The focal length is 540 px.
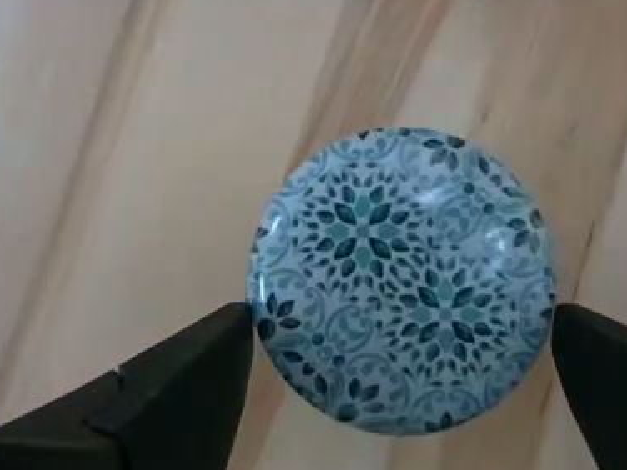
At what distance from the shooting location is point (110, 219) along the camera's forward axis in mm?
153

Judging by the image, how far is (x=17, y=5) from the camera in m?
0.158

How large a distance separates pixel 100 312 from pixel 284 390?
0.054 meters

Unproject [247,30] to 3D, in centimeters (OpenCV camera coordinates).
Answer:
(-1.8, -5.8, 15.4)

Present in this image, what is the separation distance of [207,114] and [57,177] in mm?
45

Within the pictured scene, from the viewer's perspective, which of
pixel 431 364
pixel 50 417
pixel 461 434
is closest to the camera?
pixel 50 417

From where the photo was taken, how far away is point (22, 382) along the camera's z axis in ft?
0.497

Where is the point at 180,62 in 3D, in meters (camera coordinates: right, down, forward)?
(-0.037, -0.048, 0.154)

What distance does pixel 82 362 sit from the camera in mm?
151

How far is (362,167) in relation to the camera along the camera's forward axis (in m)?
0.107

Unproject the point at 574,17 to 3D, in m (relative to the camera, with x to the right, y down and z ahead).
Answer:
(0.075, -0.063, 0.149)

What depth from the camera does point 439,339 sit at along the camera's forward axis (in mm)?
103

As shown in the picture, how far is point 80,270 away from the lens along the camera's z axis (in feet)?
0.500

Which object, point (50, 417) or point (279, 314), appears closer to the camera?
point (50, 417)

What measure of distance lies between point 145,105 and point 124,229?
3.5 centimetres

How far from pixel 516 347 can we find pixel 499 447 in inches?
2.25

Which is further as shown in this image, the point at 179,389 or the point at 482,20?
the point at 482,20

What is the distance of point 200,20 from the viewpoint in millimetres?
155

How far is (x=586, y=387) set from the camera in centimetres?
9.1

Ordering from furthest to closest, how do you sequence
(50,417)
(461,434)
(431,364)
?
(461,434), (431,364), (50,417)

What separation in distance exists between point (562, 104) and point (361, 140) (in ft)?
0.248

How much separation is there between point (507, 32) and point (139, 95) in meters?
0.106
